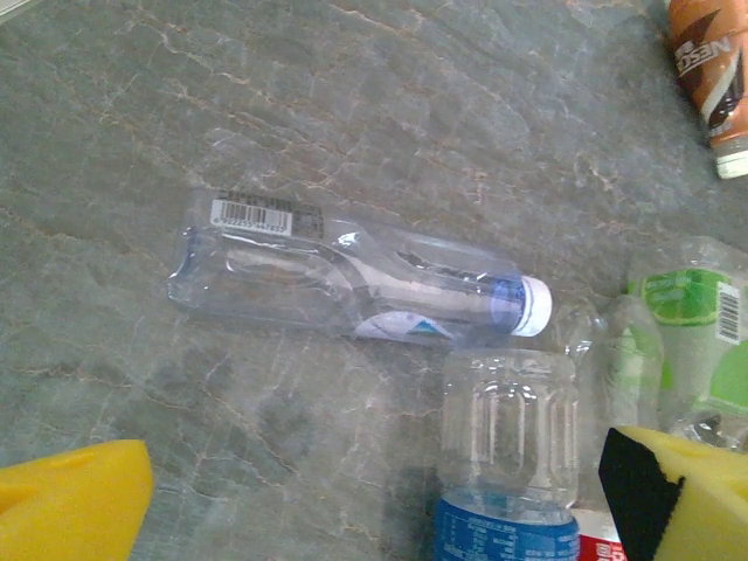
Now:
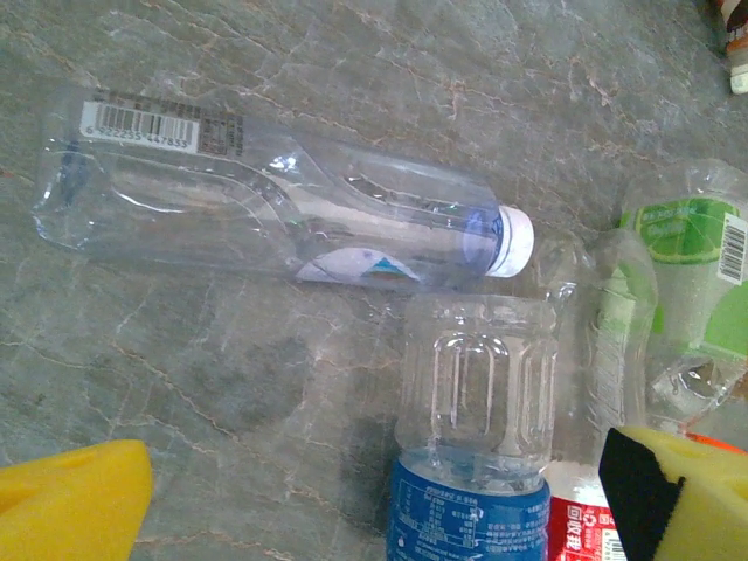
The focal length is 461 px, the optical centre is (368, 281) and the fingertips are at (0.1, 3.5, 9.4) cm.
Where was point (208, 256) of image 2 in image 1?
[285, 316]
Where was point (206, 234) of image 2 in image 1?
[288, 298]
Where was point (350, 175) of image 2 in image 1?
[402, 252]
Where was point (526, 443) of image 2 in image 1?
[555, 478]
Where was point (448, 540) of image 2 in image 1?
out of view
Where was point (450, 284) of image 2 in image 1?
[481, 342]
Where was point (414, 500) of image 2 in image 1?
[458, 530]
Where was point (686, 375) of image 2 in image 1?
[698, 427]
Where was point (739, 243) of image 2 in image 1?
[733, 308]
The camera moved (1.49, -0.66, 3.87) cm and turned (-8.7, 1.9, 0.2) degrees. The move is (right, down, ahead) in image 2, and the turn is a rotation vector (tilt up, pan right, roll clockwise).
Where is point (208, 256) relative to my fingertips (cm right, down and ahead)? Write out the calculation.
Match in image 1: (285, 316)
Lens distortion: small
Without the rotation = (285, 316) rotated by (8.7, -1.9, -0.2) degrees = (269, 246)
Disparity in x = 269 − 208 = 61 px
Pixels from centre = 269 − 368 = -99 px
Depth = (focal length × move right − pixels from centre × move ahead) / disparity = (461 × 1.49 − (-99) × 3.87) / 61 = (686.89 − (-383.13)) / 61 = 1070.02 / 61 = 17.5 cm
Right of the camera = (x − centre x) × depth / focal length = (208 − 368) × 17.5 / 461 = -6.1 cm
Down from the camera = (y − centre y) × depth / focal length = (256 − 281) × 17.5 / 461 = -0.9 cm
Offset = (right, down, depth) − fingertips = (-6.1, -0.9, 17.5) − (0.1, 3.5, 9.4) = (-6.2, -4.4, 8.1) cm
Between the fingers? no
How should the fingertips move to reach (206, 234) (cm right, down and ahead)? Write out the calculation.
Match in image 1: (288, 298)
Lens distortion: small
Without the rotation = (288, 298) rotated by (8.7, -1.9, -0.2) degrees = (272, 228)
Disparity in x = 272 − 206 = 66 px
Pixels from centre = 272 − 368 = -96 px
Depth = (focal length × move right − pixels from centre × move ahead) / disparity = (461 × 1.49 − (-96) × 3.87) / 66 = (686.89 − (-371.52)) / 66 = 1058.41 / 66 = 16.0 cm
Right of the camera = (x − centre x) × depth / focal length = (206 − 368) × 16.0 / 461 = -5.6 cm
Down from the camera = (y − centre y) × depth / focal length = (234 − 281) × 16.0 / 461 = -1.6 cm
Offset = (right, down, depth) − fingertips = (-5.6, -1.6, 16.0) − (0.1, 3.5, 9.4) = (-5.7, -5.1, 6.6) cm
Between the fingers? no
